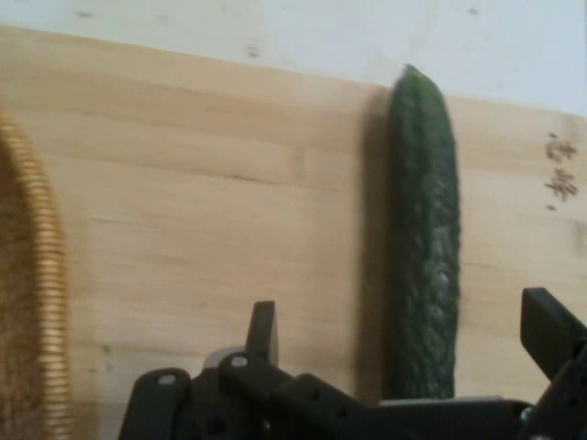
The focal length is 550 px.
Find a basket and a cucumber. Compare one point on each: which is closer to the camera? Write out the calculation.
Basket: at (31, 414), depth ≈ 23.4 cm
Cucumber: at (425, 225), depth ≈ 26.1 cm
Comparison: 23.4 < 26.1
Closer: basket
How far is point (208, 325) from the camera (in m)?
0.265
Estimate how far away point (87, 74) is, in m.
0.287
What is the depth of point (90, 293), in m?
0.260
